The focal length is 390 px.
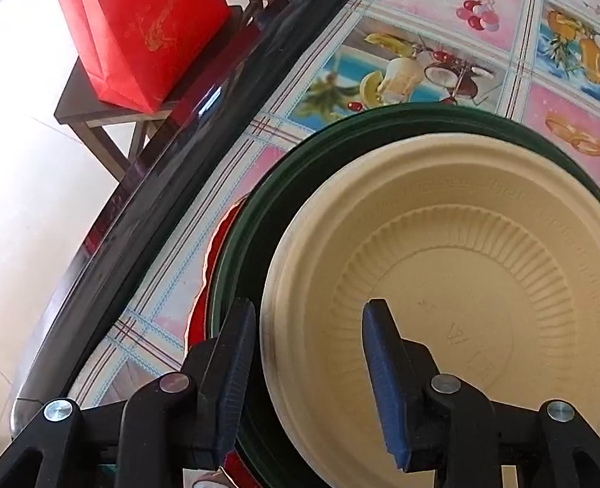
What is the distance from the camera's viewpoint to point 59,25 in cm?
140.8

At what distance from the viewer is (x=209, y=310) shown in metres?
0.12

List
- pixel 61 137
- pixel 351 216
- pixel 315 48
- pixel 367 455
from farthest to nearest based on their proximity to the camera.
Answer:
1. pixel 61 137
2. pixel 315 48
3. pixel 351 216
4. pixel 367 455

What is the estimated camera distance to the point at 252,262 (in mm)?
129

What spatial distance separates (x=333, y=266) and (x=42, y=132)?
146.2cm

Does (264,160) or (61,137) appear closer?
(264,160)

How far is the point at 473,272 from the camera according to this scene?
0.16m

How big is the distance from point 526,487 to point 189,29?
628 mm

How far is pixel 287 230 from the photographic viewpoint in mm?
134

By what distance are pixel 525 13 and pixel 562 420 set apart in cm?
36.4

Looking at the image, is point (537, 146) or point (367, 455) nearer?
point (367, 455)

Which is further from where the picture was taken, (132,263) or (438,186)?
(132,263)

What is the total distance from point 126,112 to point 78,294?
0.49m

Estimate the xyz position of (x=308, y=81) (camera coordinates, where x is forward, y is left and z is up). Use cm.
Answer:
(25.0, -0.5, 10.9)

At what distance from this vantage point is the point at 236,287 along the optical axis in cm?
12.5

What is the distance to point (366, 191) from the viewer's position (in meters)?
0.14

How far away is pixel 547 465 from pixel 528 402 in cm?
9.5

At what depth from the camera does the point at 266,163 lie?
0.755 feet

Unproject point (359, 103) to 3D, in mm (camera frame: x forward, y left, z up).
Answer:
(242, -38, 91)

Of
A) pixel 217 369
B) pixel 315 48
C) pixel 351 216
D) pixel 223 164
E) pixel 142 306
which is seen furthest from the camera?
pixel 315 48

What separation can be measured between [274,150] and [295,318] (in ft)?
0.45

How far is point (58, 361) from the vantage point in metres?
0.19

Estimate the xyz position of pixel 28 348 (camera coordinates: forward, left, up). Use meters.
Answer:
(0.204, 0.175, -0.071)
